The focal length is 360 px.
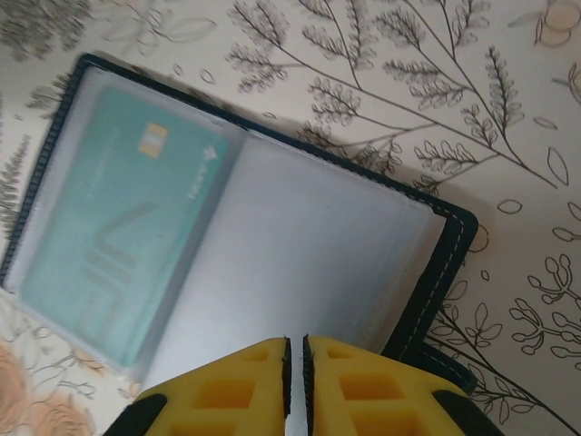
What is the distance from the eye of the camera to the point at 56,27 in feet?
0.493

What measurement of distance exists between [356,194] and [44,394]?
0.151 m

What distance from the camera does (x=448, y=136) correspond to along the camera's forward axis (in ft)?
0.360

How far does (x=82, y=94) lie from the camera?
5.22 inches

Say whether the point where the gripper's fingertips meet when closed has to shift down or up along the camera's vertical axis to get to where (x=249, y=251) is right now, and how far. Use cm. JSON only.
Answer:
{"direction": "up", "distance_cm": 2.5}

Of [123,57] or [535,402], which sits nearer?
[535,402]

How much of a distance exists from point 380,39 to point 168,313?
11.5 centimetres

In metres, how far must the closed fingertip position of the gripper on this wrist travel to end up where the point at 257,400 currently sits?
0.034

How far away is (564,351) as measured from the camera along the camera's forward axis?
100mm

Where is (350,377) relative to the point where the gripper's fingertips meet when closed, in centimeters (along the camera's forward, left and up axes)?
(-2.4, -1.0, 0.4)

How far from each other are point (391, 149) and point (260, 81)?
0.052 meters

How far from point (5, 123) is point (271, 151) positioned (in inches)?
5.10

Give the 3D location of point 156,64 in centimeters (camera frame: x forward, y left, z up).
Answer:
(13.7, 5.3, 6.0)

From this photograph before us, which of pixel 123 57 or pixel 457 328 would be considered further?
pixel 123 57

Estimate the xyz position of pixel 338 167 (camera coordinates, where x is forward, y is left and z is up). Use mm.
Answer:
(110, -14, 16)

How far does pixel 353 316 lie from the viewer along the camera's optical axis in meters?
0.107

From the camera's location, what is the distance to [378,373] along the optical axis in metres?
0.070

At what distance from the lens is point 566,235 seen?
101 millimetres

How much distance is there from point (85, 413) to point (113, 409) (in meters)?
0.013

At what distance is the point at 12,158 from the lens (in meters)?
0.154

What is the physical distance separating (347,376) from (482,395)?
62 millimetres

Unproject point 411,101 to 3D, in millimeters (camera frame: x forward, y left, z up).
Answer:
(113, -38, 37)

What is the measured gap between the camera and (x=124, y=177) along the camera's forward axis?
12.4cm

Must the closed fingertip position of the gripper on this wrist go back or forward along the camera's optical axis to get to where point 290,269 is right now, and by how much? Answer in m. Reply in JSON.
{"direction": "forward", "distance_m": 0.017}

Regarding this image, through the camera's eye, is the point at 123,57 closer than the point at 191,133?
No
